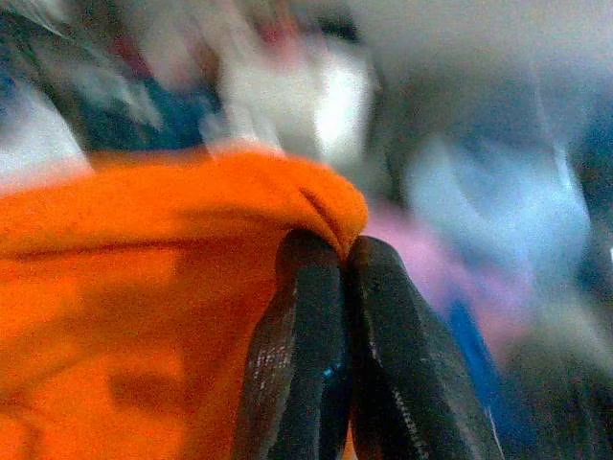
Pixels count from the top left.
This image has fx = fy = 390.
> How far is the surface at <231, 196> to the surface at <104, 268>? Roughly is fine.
4 cm
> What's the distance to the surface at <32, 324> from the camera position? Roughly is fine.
11 cm
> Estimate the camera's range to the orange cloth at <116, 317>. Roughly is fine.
10 cm
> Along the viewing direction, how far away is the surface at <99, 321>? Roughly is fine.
11 cm
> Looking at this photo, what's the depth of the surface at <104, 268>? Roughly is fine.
10 cm
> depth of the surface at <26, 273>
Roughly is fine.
10 cm
